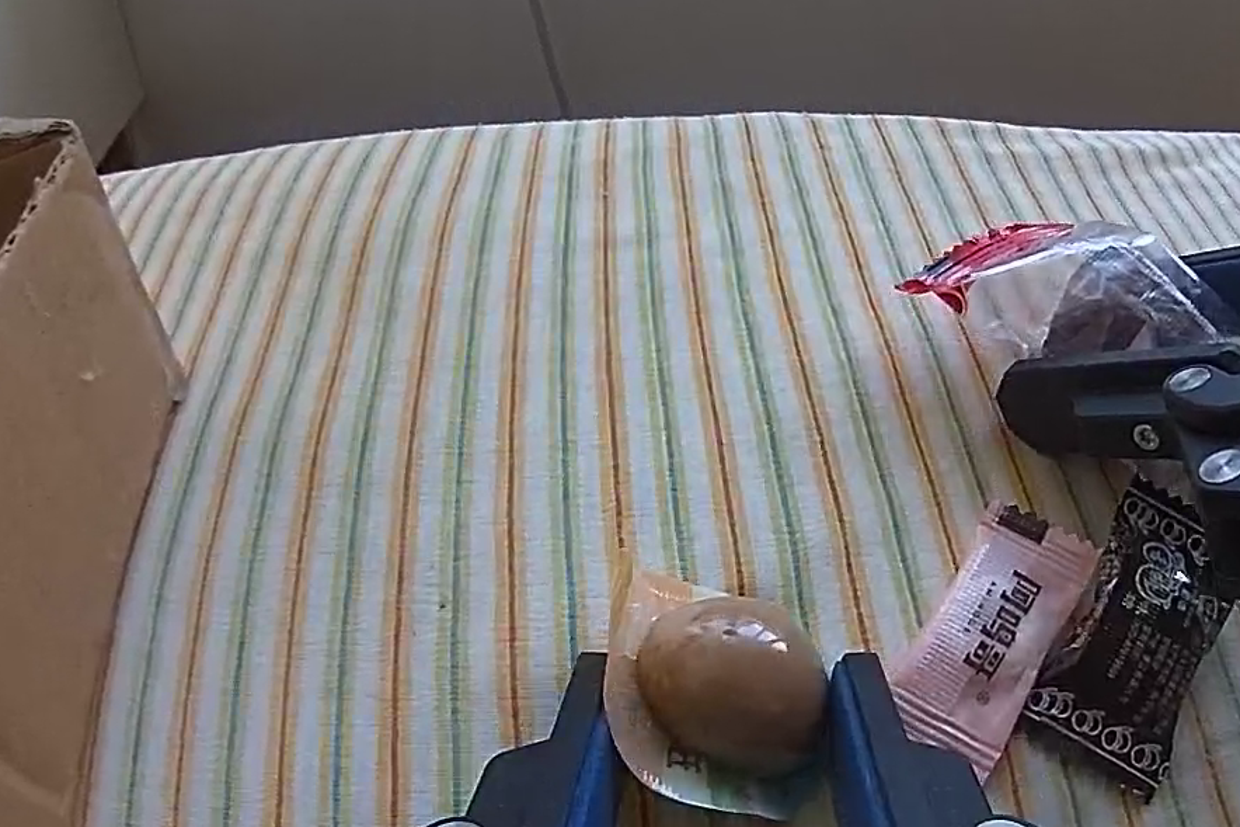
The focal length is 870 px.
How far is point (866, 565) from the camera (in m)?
0.14
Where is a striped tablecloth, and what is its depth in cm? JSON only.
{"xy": [494, 368], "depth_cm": 16.3}
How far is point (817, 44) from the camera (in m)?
0.54
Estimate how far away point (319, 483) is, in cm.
14.4
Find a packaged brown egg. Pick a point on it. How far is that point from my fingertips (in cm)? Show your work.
Where the fingertips would meet: pixel (727, 683), depth ≈ 13.1 cm
Packaged brown egg: pixel (732, 684), depth ≈ 10.8 cm
Ahead = object depth - fingertip depth = 10.8 - 13.1 = -2.3 cm
Right of the fingertips ≈ 0.1 cm
Down from the fingertips ≈ -0.6 cm
Distance = √(ahead² + right² + down²) = √((-2.3)² + 0.1² + (-0.6)²) = 2.4 cm
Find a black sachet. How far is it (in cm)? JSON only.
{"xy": [1132, 663], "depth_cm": 12.3}
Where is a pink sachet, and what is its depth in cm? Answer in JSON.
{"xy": [999, 635], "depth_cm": 13.3}
